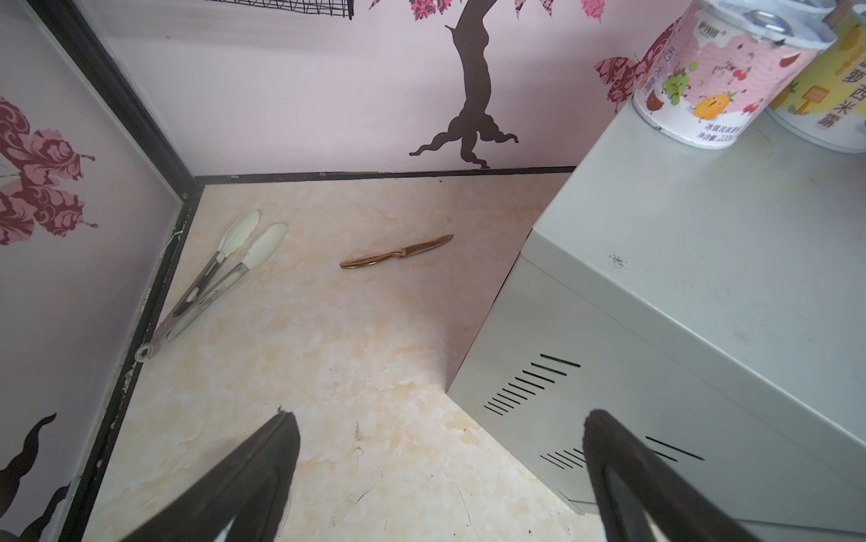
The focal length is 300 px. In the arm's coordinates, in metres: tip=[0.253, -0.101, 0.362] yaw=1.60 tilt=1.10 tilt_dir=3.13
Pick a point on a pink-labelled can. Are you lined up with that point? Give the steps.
Pink-labelled can: at (741, 46)
Spot straight below the gripper: (412, 481)
Error right in the image ≈ 0.166 m
Error up in the image ≈ 0.168 m
Image right, in the arm's axes = (cos(yaw), sin(yaw)) = (cos(1.60), sin(1.60)) = (-0.029, 1.000)
Image up, in the arm's axes = (-sin(yaw), cos(yaw)) = (-1.000, -0.029)
Move = error right × image right + error up × image up = 0.166 × (-0.029, 1.000) + 0.168 × (-1.000, -0.029) = (-0.173, 0.161) m
Target = tip + move = (0.253, -0.101) + (-0.173, 0.161) = (0.080, 0.060) m
Distance to move = √((-0.173)² + 0.161²) = 0.236 m
Lined up (within 0.02 m)? 0.236 ≥ 0.02, so no
